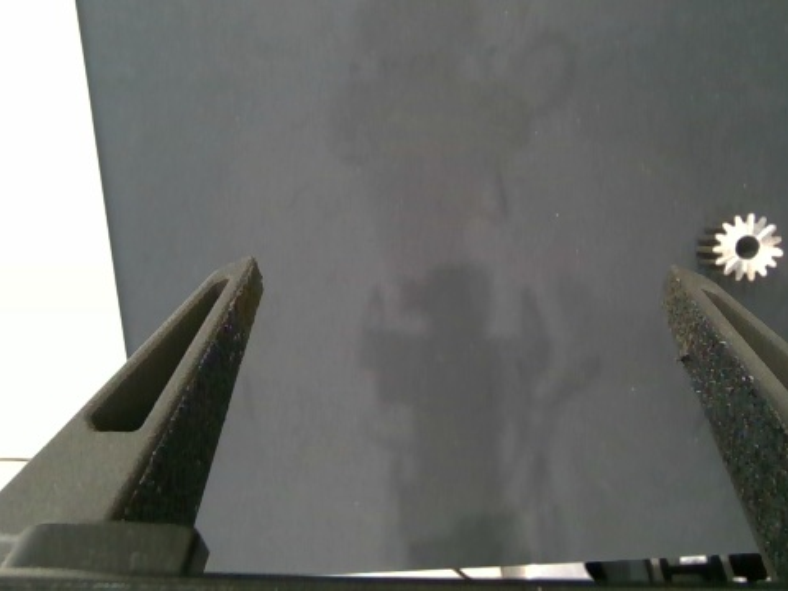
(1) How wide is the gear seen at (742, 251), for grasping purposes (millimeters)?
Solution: ~42 mm
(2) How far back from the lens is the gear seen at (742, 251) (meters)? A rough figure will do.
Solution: ~0.35 m
